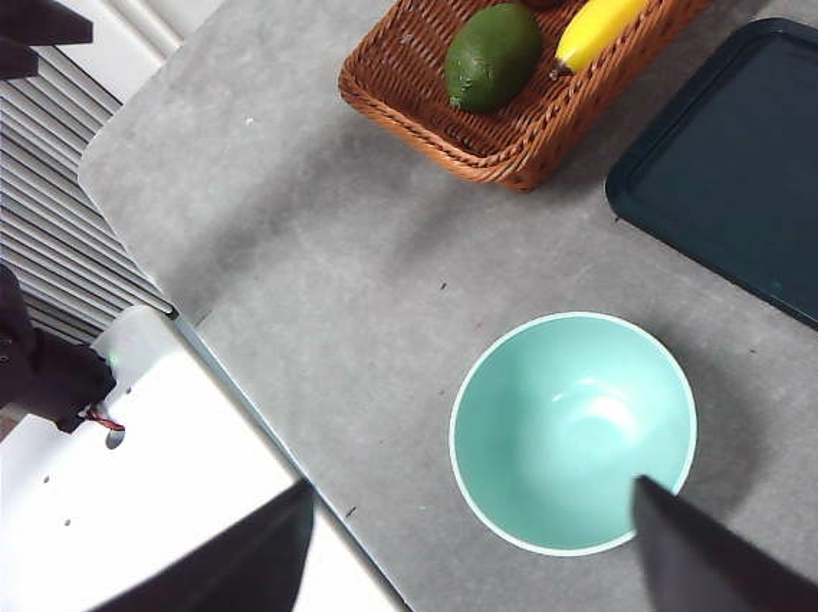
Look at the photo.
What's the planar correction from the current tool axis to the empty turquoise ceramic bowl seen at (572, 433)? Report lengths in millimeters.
right by 56, down by 104
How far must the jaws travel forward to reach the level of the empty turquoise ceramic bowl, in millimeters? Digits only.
212
